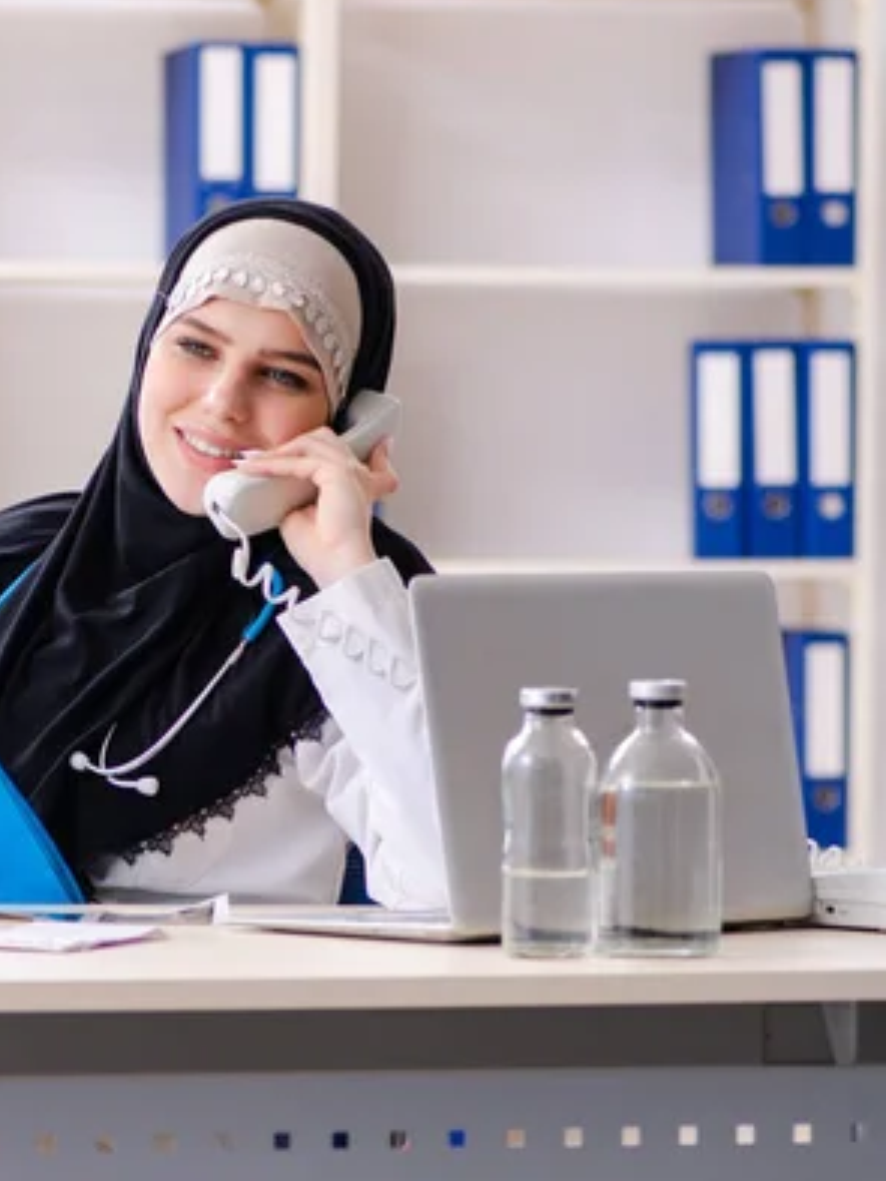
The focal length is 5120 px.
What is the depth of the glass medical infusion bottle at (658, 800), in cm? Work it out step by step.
Endpoints: (660, 678), (658, 957)
Real size ≈ 27.7 cm
Size in the image = √((660 − 658)² + (957 − 678)²) = 279 px
Depth = focal length × real size / size in the image = 5120 × 27.7 / 279 = 508.3 cm
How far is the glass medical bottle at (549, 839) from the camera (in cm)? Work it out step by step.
Endpoints: (549, 686), (549, 958)
Real size ≈ 27.1 cm
Size in the image = 958 − 686 = 272 px
Depth = focal length × real size / size in the image = 5120 × 27.1 / 272 = 510.1 cm
